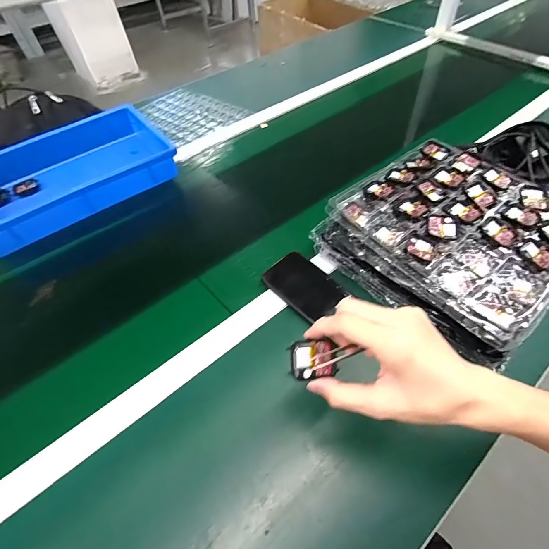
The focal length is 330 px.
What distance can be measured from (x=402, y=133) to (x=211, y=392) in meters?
1.291

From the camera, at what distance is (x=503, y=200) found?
462 millimetres

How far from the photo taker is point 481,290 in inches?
14.94

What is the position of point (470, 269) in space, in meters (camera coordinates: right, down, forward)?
(0.250, -0.006, 0.399)

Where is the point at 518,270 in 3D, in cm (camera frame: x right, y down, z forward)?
(30.4, -0.4, 38.8)

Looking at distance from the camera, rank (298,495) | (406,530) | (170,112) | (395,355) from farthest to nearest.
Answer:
(170,112), (406,530), (298,495), (395,355)

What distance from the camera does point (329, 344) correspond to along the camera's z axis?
1.002ft

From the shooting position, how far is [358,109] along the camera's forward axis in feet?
4.282

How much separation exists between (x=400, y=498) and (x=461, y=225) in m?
0.375

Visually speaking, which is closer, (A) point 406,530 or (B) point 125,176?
(A) point 406,530

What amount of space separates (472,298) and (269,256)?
12.57 inches

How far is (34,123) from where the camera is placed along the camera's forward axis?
0.717 m

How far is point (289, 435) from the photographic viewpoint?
1.472 feet

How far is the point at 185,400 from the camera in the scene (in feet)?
1.398

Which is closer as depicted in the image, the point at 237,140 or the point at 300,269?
the point at 300,269

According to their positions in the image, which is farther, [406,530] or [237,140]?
[237,140]

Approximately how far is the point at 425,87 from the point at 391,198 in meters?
0.995

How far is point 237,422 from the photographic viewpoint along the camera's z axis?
17.41 inches

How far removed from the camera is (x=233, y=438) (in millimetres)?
433

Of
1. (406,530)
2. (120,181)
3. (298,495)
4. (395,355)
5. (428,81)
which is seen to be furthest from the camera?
(428,81)

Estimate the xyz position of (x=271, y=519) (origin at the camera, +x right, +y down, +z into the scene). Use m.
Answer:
(-0.002, 0.251, 0.327)

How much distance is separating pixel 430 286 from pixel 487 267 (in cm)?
8.5

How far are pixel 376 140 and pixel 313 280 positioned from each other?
1.087 metres
